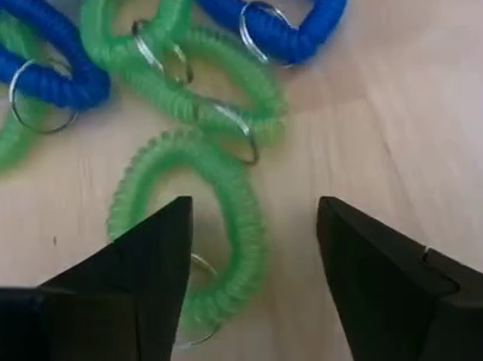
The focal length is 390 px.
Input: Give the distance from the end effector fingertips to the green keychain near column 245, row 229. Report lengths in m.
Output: around 0.009 metres
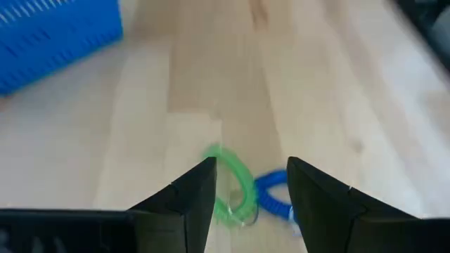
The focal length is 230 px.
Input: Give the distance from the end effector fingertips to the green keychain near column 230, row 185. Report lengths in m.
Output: around 0.065 metres
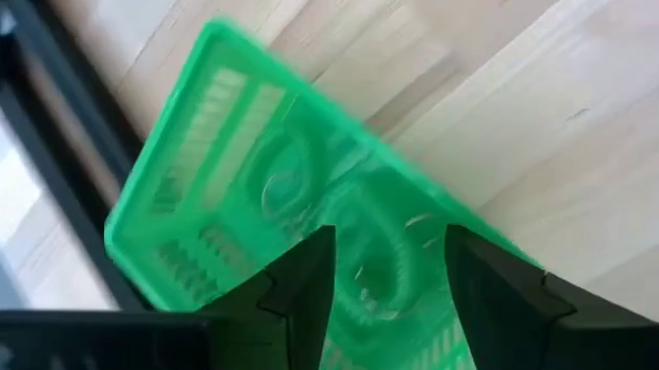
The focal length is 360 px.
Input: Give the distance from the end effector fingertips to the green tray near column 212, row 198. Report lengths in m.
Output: around 0.116 metres
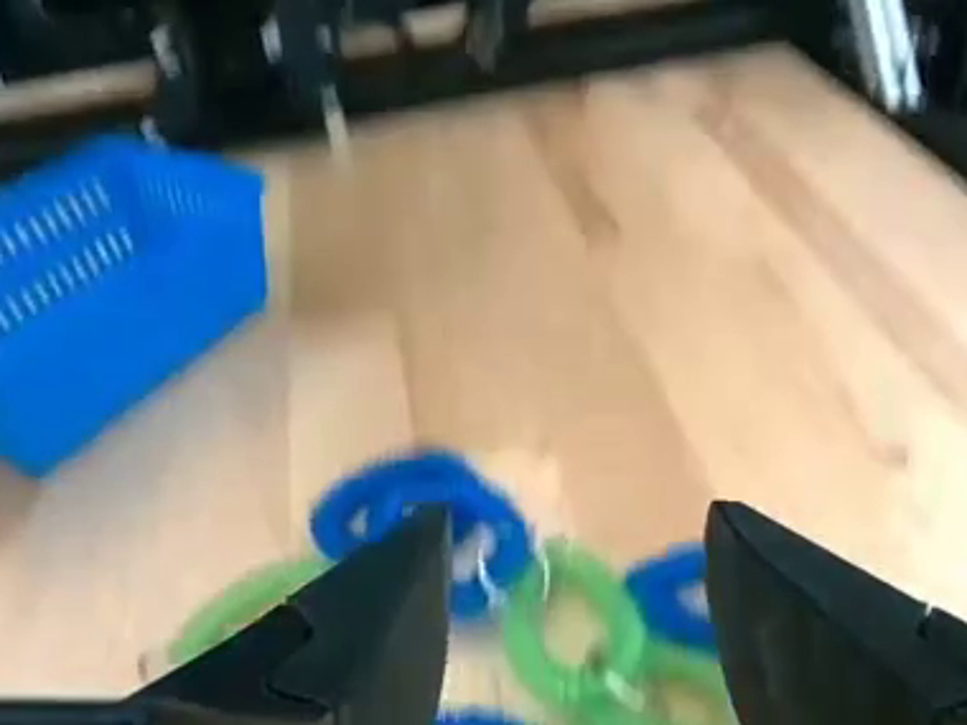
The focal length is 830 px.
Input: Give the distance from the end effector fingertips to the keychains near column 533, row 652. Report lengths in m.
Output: around 0.130 metres
